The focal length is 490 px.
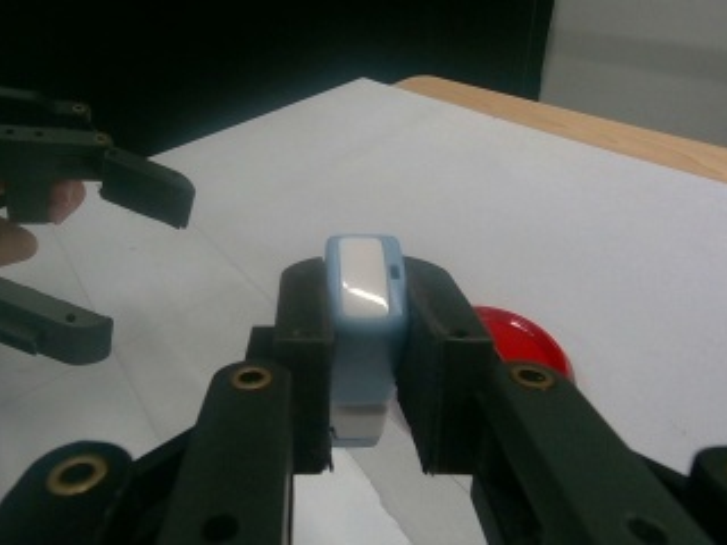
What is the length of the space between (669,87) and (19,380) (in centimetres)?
172.5

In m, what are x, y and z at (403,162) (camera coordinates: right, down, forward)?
(0.033, -0.094, 0.427)

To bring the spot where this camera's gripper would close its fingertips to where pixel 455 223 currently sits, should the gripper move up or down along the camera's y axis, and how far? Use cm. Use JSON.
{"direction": "up", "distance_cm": 4.2}

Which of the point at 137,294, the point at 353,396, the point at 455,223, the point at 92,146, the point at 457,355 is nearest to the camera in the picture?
the point at 457,355

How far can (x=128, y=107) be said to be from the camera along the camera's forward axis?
21.50 inches

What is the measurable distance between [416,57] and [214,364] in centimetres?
92.5

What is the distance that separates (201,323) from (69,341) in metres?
0.149

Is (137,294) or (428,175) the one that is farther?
(428,175)

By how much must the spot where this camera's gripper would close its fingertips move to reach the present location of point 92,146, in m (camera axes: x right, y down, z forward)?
(-0.109, -0.060, 0.079)

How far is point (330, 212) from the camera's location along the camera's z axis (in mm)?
374

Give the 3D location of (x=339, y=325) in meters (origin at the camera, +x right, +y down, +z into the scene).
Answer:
(-0.004, 0.009, 0.087)

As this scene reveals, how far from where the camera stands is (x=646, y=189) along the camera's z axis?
14.22 inches

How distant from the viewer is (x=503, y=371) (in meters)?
0.074

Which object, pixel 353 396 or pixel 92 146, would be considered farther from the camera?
pixel 92 146

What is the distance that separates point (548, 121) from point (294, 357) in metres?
0.498

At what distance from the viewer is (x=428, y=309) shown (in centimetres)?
8.4

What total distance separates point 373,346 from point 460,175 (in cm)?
33.2

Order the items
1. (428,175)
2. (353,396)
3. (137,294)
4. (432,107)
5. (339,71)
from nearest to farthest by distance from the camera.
1. (353,396)
2. (137,294)
3. (428,175)
4. (432,107)
5. (339,71)

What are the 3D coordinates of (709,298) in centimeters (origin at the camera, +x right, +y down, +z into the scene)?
(18.0, 1.4, 27.4)

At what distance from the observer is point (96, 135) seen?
198 mm

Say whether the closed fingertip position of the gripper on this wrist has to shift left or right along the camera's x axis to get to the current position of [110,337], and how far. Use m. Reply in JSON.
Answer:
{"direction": "left", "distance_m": 0.079}

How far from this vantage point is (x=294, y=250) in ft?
1.113

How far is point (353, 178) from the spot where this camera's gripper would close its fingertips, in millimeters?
313

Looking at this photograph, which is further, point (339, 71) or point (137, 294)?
point (339, 71)

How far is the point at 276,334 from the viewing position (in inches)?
2.92

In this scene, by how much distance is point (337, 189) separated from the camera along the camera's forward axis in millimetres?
400

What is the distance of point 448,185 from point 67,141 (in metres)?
0.276
